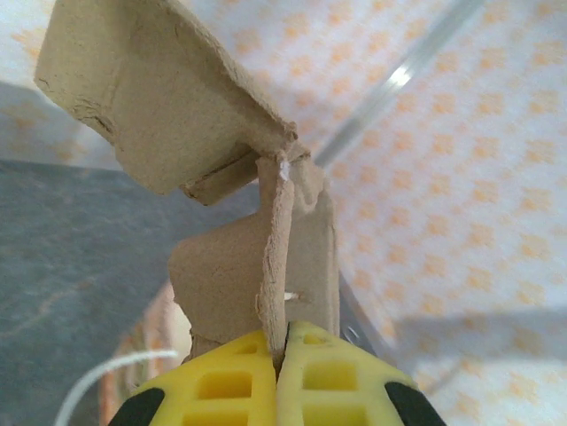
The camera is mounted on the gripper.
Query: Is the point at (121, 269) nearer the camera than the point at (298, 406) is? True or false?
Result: false
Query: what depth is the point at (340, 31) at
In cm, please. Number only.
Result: 68.4
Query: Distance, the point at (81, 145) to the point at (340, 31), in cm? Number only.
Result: 53.9
